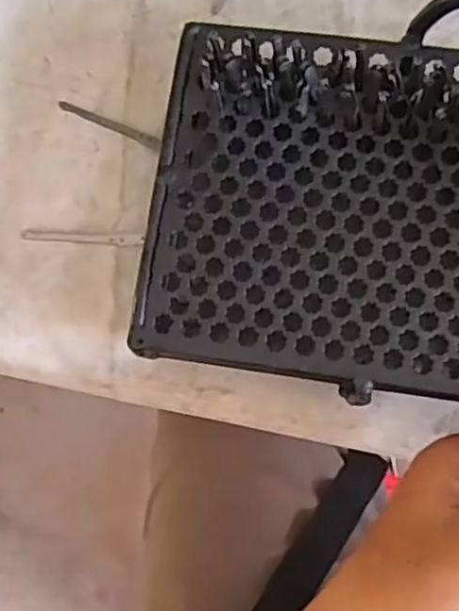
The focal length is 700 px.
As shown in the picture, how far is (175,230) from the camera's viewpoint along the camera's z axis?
29.1cm

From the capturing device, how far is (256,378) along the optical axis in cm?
34.0

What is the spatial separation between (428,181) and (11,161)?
0.219 metres

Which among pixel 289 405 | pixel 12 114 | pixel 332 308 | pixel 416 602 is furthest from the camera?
pixel 12 114

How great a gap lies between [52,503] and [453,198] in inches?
32.59

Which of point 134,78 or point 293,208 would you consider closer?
point 293,208

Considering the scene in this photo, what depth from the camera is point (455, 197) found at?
11.19 inches

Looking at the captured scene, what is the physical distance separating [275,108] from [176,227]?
66 mm

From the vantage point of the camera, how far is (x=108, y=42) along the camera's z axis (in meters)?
0.374

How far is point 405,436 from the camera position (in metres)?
0.326

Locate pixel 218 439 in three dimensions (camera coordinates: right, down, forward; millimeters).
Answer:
(-6, 80, 416)

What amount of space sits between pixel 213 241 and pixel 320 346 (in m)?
0.061

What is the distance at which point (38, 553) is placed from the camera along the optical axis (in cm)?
95.9

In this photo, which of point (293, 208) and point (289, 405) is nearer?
point (293, 208)

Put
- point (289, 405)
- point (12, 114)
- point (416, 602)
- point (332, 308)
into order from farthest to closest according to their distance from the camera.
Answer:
point (12, 114), point (289, 405), point (332, 308), point (416, 602)

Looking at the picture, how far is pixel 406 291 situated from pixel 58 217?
7.38 inches

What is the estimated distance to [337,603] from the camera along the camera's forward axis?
0.750ft

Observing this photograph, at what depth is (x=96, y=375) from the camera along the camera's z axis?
0.351 meters

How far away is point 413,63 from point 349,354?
0.408 ft

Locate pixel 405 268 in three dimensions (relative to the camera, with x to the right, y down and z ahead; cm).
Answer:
(7.1, -1.5, 28.1)

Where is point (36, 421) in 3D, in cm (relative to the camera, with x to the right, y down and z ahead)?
(-26.8, 16.1, 98.2)

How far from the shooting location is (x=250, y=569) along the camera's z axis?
38.9 centimetres

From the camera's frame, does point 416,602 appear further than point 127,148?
No
